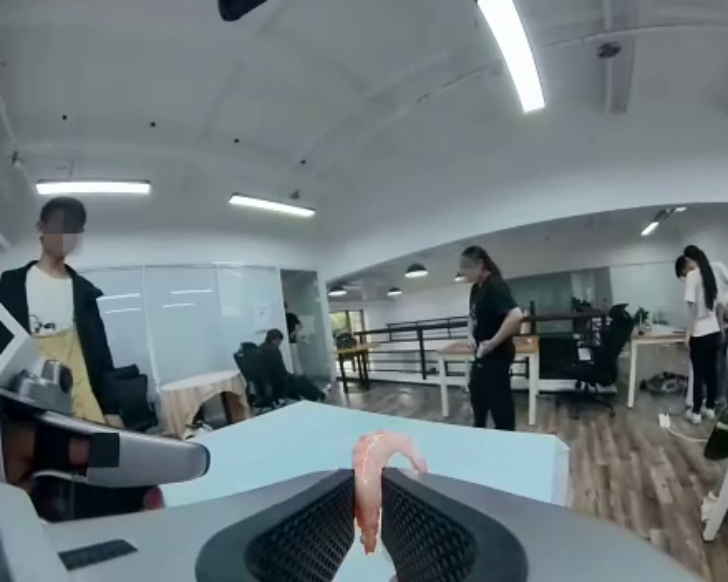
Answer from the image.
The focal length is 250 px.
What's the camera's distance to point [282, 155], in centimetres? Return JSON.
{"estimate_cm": 325.5}
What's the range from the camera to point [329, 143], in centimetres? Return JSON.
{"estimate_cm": 320.7}
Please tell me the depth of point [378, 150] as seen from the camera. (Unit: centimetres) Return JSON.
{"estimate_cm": 339.9}
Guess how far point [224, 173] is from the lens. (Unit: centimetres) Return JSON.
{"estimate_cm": 319.6}
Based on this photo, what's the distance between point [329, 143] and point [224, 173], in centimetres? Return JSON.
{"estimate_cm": 145.6}
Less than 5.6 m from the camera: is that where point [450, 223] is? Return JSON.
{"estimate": true}
